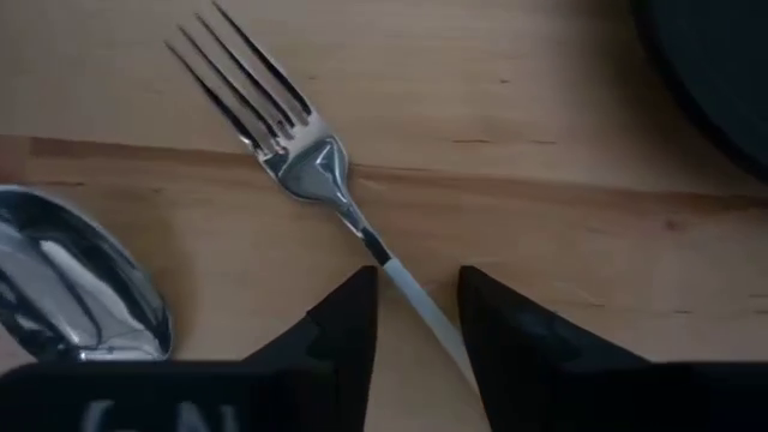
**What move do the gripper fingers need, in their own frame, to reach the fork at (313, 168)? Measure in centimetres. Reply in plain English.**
Looks like 2.9 centimetres to the left, 3.4 centimetres up and 0.2 centimetres forward.

